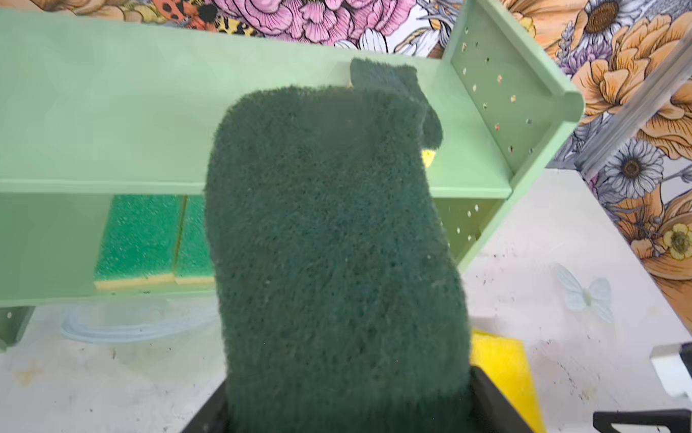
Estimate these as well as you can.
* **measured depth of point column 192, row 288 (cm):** 35.0
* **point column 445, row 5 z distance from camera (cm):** 51.0
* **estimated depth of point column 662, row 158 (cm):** 67.0
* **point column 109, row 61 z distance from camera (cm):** 29.3
